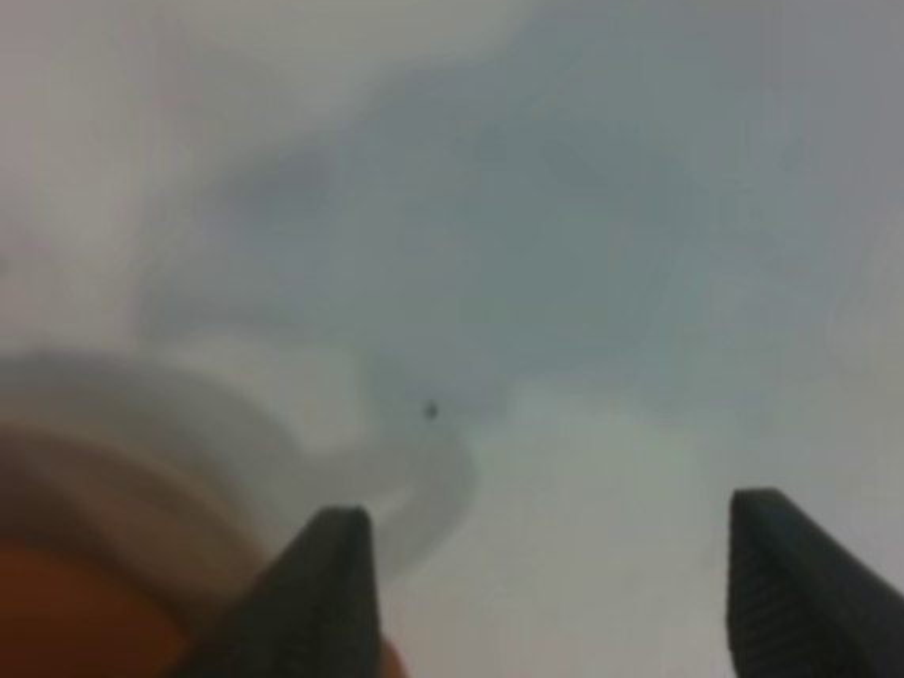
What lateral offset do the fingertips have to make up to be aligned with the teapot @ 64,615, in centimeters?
Best guess: 7.6 centimeters to the left.

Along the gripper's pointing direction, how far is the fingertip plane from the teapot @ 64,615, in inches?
Roughly 1.3 inches ahead of the tips.

